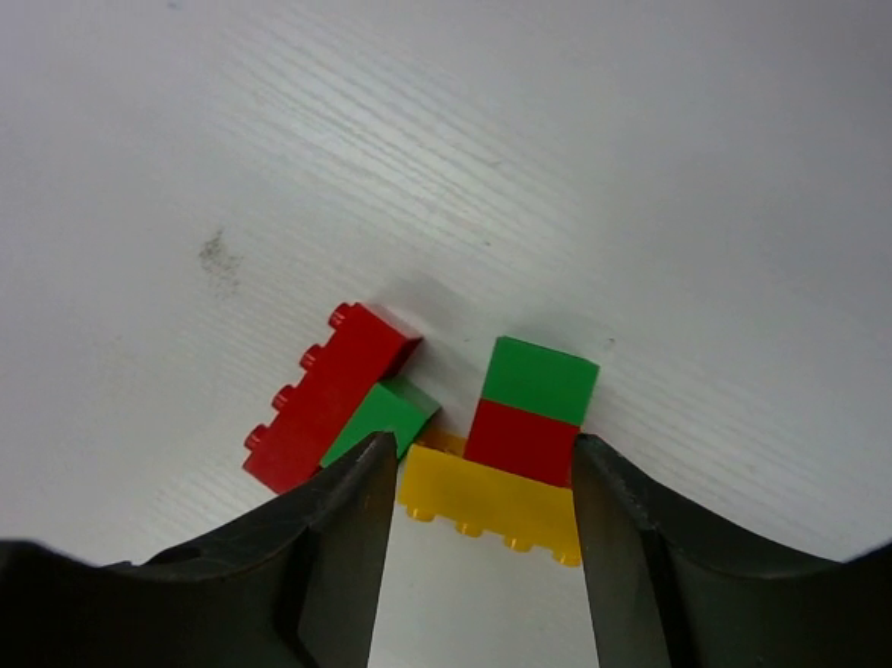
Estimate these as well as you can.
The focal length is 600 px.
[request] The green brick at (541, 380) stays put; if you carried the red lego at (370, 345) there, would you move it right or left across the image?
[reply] right
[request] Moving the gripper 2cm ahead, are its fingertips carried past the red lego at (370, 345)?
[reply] no
